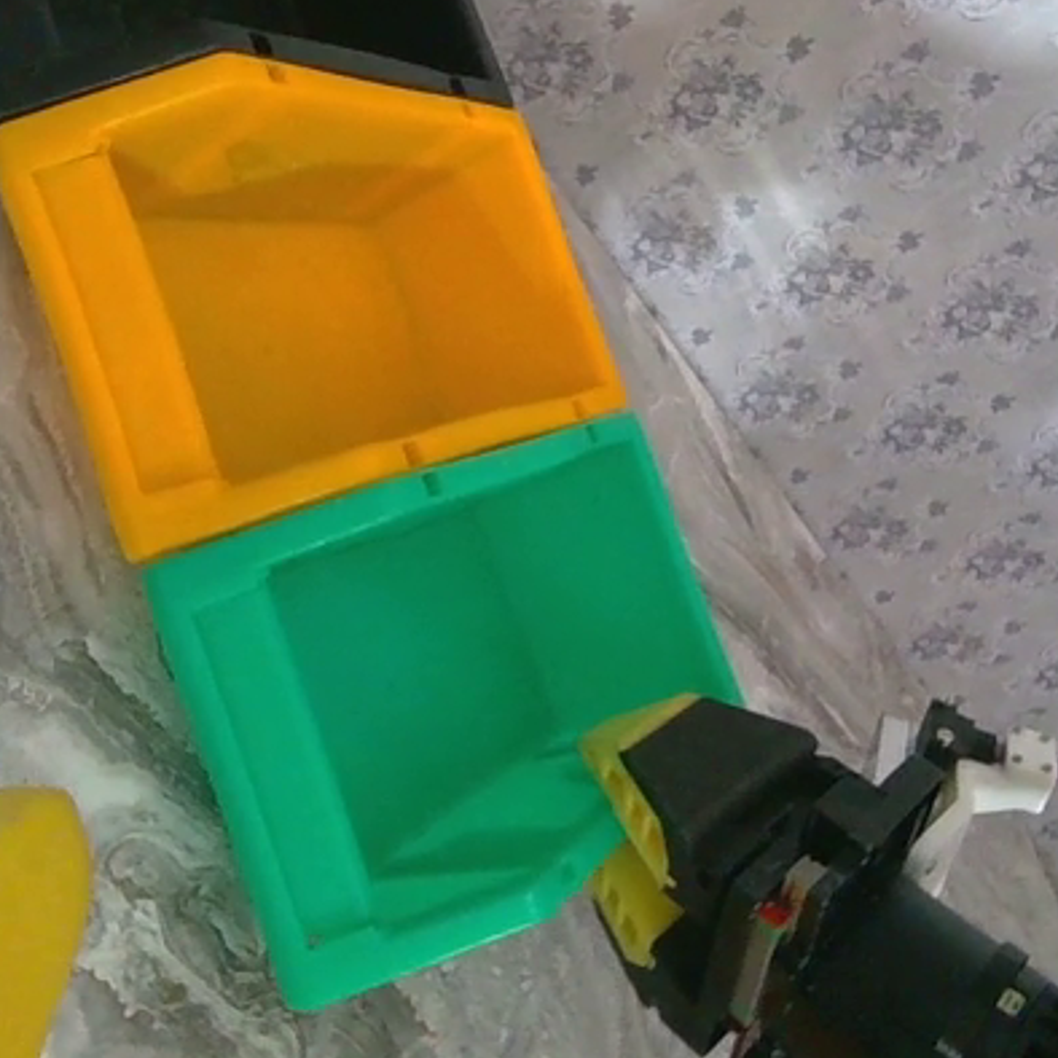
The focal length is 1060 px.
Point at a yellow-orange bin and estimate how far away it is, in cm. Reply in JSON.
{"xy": [310, 288], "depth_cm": 39.0}
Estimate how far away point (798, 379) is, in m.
0.618
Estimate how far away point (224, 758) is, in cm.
26.4
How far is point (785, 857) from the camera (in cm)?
26.5
